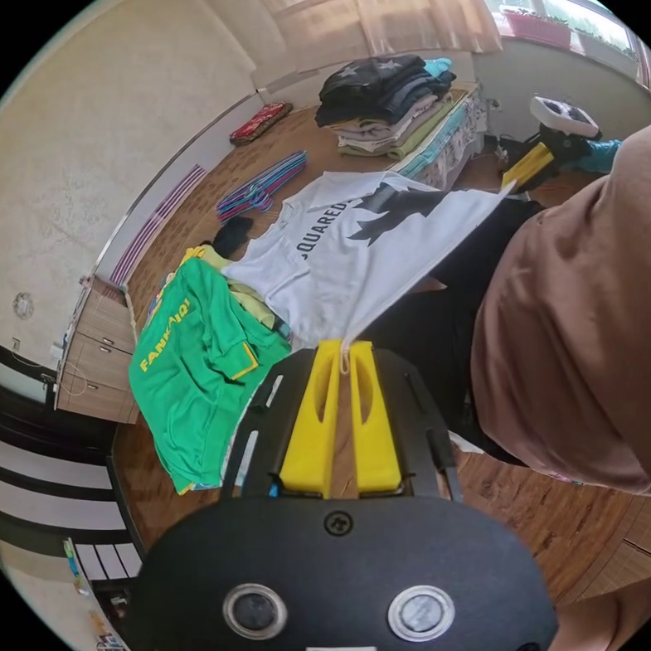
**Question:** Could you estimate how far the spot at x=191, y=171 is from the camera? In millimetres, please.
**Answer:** Roughly 2323 millimetres from the viewpoint.

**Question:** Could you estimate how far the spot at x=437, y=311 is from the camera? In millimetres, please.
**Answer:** Roughly 438 millimetres from the viewpoint.

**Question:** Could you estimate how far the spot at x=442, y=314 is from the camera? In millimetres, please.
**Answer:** Roughly 426 millimetres from the viewpoint.

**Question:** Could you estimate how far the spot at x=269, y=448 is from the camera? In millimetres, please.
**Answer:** Roughly 68 millimetres from the viewpoint.

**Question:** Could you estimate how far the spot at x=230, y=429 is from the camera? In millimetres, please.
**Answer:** Roughly 739 millimetres from the viewpoint.

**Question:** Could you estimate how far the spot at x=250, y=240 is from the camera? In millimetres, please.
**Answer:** Roughly 1090 millimetres from the viewpoint.

